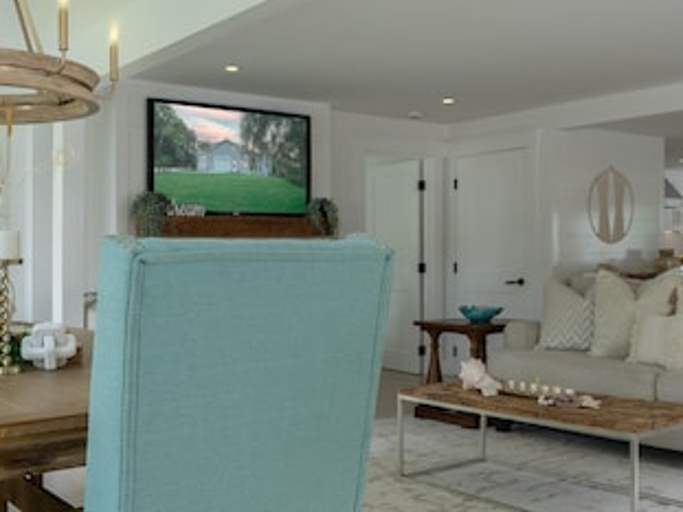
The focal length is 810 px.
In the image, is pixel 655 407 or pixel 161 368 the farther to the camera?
pixel 655 407

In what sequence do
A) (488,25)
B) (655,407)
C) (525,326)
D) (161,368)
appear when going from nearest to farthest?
(161,368)
(655,407)
(488,25)
(525,326)

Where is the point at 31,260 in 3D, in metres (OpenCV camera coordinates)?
(-2.19, 0.03, 5.67)

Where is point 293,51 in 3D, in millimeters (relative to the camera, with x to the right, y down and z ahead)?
(-301, -1264, 5016)

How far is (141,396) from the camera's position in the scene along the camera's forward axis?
3.73 ft

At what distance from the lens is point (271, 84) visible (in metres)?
5.96

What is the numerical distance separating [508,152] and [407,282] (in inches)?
62.1

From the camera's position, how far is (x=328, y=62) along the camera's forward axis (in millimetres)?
5307

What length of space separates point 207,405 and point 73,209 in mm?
4543

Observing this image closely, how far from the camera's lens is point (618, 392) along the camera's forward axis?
4522mm

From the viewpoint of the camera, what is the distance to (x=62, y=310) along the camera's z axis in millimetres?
5357

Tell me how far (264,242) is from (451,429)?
427 centimetres

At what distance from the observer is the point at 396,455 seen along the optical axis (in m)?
4.48

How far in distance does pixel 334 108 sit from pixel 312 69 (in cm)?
148

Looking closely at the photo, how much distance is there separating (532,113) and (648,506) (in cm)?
428

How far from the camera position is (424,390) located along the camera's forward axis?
13.2ft

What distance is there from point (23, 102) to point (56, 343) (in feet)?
3.37

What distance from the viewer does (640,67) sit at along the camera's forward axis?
563cm

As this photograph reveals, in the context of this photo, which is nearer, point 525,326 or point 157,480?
point 157,480

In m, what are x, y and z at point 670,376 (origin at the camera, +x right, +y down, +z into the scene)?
(1.75, 0.64, 4.35)

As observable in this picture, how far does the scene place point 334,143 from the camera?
7.07 m

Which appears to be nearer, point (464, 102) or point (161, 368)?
point (161, 368)

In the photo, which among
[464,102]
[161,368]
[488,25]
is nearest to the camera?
[161,368]
